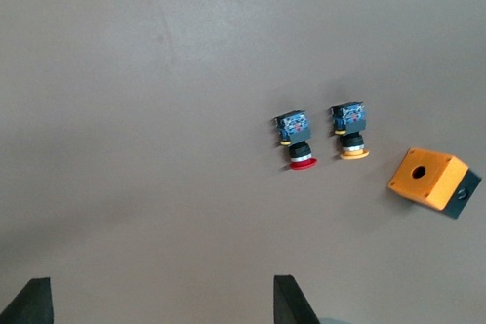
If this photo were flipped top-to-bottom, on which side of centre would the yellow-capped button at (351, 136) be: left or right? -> right
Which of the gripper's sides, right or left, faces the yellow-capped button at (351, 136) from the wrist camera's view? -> right
